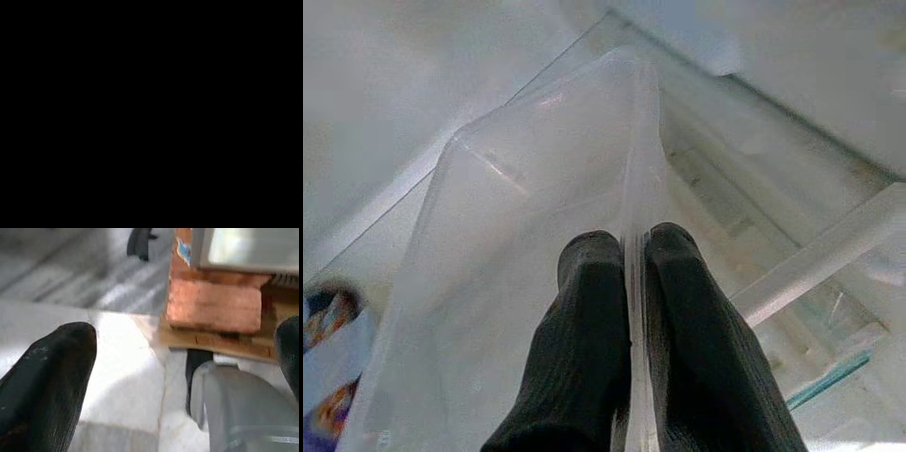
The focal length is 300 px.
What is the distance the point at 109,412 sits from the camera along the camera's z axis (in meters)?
0.715

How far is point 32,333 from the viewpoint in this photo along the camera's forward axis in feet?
2.513

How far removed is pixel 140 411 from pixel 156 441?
77 mm

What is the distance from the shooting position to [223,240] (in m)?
0.490

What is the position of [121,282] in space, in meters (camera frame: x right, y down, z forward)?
(-0.071, -0.148, 0.756)

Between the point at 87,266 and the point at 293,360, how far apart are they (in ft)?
2.458

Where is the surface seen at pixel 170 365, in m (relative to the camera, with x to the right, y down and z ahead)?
(0.051, 0.062, 0.710)

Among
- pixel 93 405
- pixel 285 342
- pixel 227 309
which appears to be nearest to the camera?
pixel 285 342

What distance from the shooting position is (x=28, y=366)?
0.230ft

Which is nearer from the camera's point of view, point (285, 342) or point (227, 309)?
point (285, 342)

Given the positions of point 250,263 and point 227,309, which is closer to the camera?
point 250,263

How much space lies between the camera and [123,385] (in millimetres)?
718

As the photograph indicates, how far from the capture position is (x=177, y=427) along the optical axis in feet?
2.268

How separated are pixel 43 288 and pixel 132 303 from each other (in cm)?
24.6

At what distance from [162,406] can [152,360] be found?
0.111 meters

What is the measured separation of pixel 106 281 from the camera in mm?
762

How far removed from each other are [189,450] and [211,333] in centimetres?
27.3

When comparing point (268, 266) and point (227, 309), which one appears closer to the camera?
point (268, 266)

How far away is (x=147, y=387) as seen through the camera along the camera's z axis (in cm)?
71.1

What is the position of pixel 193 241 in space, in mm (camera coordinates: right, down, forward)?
(64, -144, 416)

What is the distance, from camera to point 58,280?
2.567 ft

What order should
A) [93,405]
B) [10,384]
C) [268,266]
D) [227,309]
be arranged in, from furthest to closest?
[93,405]
[227,309]
[268,266]
[10,384]

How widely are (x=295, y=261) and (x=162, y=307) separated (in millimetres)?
341
